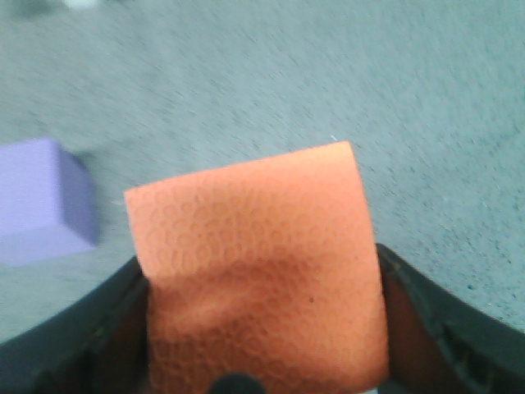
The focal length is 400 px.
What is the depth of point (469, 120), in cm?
34.6
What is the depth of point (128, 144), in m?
0.34
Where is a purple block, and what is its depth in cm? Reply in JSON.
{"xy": [46, 204], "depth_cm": 24.9}
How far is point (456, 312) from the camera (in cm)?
7.6
